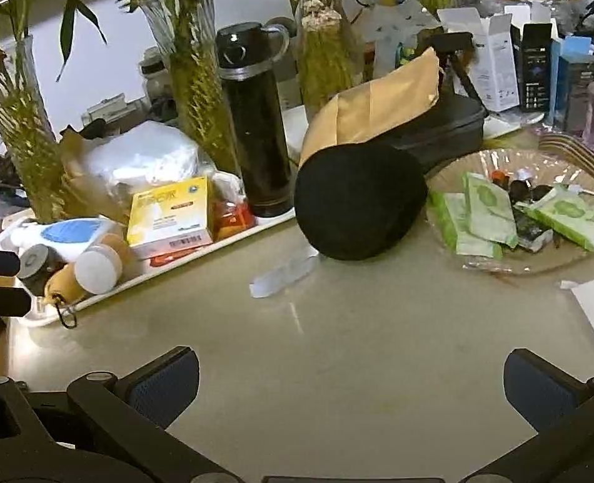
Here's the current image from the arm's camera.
depth of the cluttered beige table at [390, 324]
In metres, please.
Answer: 0.429 m.
Let me know the depth of the black soft cap at [359, 201]. In metres, please.
Answer: 0.468 m.
Compute the depth of the spot at pixel [278, 271] in camera coordinates. In metres, please.
Answer: 0.505 m.
How far is the cluttered beige table at [390, 324] located from the black soft cap at [359, 201] (metres)?
Answer: 0.127 m.
How far away from the viewer does the spot at pixel [450, 245] sit (metres)?
Answer: 0.469 m.
Guess how far the spot at pixel [305, 289] is from the lens. In metres, please.
Answer: 0.485 m.
